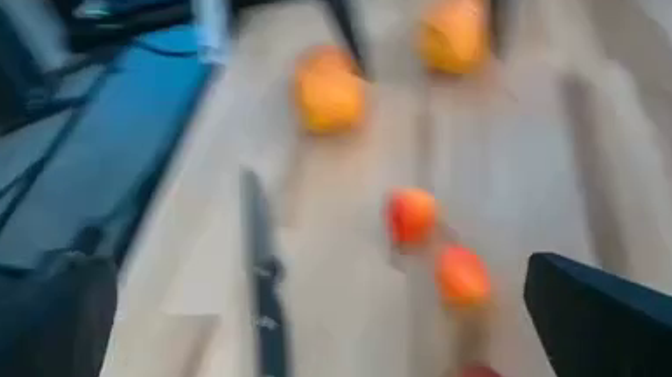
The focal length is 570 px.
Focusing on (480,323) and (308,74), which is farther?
(308,74)

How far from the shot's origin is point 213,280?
38.4cm

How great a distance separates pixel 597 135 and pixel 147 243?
0.329 meters

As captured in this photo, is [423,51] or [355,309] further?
[423,51]

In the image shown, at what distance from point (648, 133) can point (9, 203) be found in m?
2.271

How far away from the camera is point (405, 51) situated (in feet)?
1.687

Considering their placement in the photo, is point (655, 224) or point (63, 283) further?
point (655, 224)

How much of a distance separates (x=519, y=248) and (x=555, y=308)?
244mm

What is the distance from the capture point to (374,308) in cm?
33.5

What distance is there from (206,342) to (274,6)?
44.6 centimetres

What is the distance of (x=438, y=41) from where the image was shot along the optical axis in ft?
1.466

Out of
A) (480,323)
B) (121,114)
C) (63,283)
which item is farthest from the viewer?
(121,114)

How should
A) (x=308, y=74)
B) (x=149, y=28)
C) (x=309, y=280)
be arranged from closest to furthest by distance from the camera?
(x=309, y=280) < (x=308, y=74) < (x=149, y=28)

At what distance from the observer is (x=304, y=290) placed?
0.358 meters

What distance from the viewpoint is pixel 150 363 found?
1.144 ft

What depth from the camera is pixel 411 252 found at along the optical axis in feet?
1.169

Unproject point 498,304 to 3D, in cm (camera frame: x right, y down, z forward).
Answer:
(8.7, 6.3, 31.6)

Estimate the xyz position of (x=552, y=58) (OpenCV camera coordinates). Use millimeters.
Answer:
(165, -100, 449)

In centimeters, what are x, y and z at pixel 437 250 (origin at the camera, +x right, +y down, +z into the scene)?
(6.0, 3.8, 35.2)

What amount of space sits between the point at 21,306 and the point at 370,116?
0.401 m

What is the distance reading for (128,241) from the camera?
0.438m

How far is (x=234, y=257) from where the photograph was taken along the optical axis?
15.54 inches

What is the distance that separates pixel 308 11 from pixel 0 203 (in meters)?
1.987
